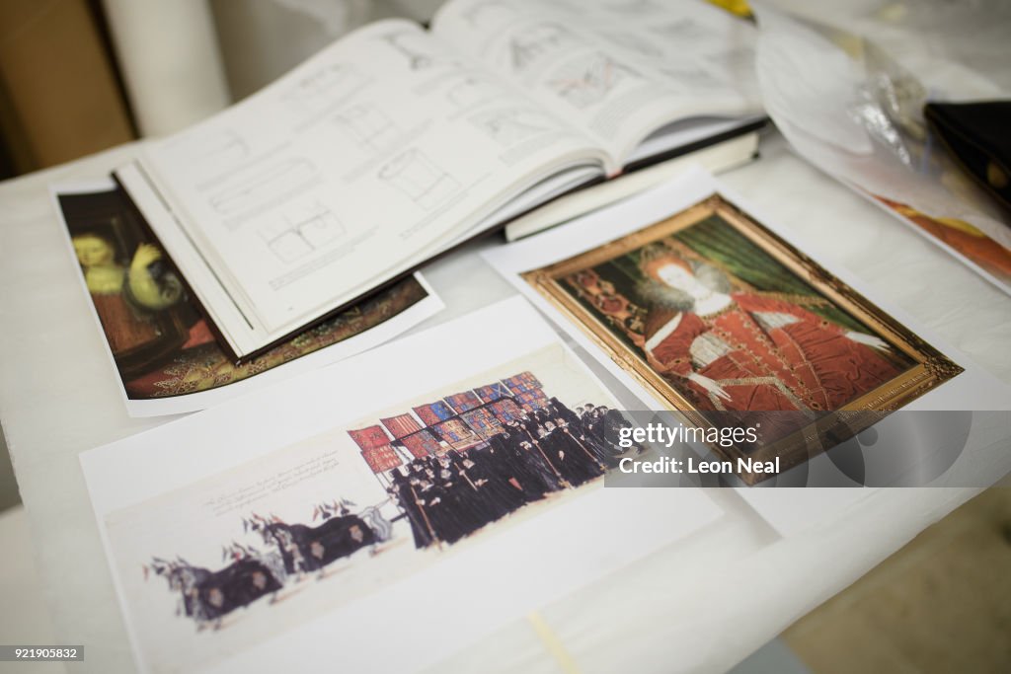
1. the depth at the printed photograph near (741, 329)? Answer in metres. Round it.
0.56m
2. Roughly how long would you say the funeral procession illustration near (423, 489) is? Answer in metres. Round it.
0.26m
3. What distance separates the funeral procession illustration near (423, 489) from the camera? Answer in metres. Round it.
0.47m
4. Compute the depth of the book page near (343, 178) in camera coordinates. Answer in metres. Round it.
0.62m
